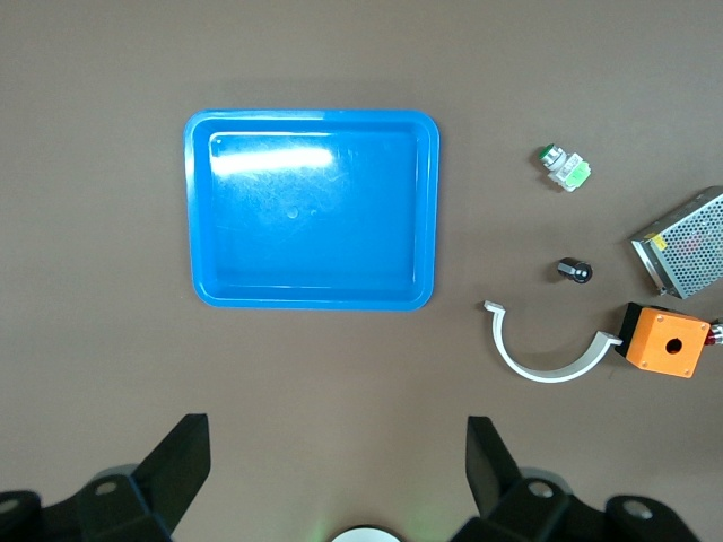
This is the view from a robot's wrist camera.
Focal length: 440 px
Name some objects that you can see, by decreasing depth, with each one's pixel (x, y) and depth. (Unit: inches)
white curved handle: [601, 342], 24.4 in
blue plastic tray: [287, 209], 23.9 in
metal power supply: [681, 251], 22.6 in
black cylindrical part: [578, 271], 22.3 in

